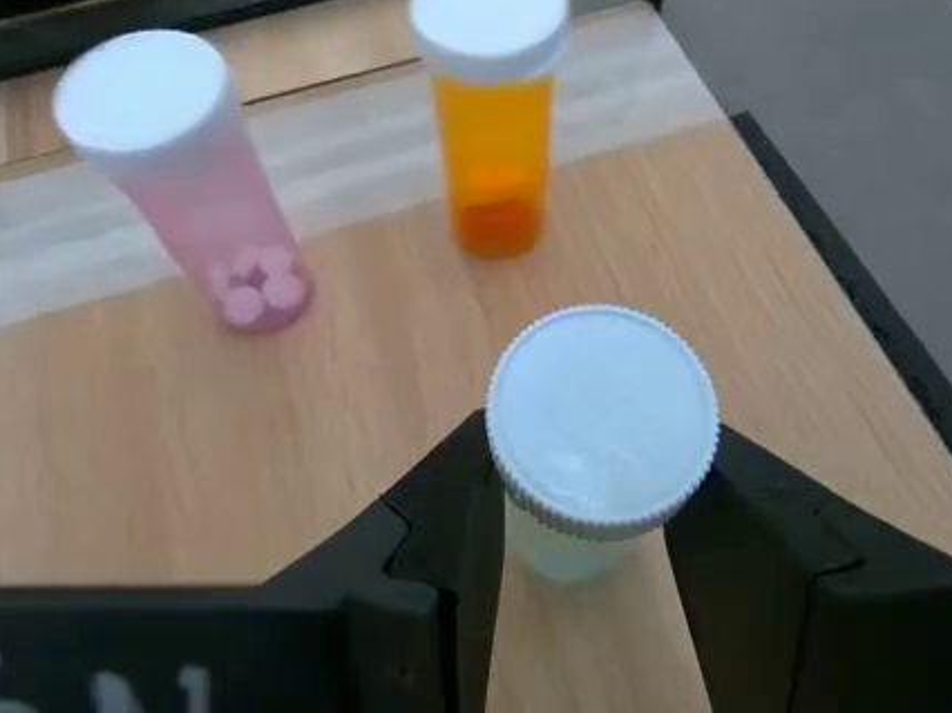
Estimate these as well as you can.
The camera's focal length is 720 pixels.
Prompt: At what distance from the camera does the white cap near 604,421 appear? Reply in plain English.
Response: That's 8.7cm.

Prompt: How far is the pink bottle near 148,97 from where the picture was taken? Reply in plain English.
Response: Approximately 10.8cm.

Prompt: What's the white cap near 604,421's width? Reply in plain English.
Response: About 2.8cm across.

